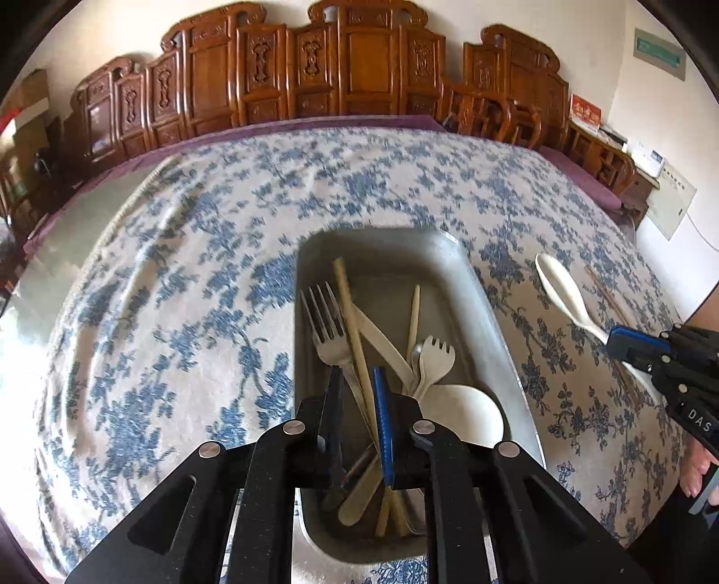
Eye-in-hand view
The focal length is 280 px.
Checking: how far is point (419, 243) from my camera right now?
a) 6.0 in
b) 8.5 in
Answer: b) 8.5 in
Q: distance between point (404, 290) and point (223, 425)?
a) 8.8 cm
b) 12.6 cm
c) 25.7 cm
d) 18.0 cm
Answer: d) 18.0 cm
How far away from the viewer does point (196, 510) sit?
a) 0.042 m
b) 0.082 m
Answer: a) 0.042 m
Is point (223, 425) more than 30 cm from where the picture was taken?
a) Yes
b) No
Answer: b) No
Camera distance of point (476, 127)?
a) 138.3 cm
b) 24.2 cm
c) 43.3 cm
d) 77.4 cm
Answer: d) 77.4 cm
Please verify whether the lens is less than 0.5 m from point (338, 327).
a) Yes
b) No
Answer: a) Yes
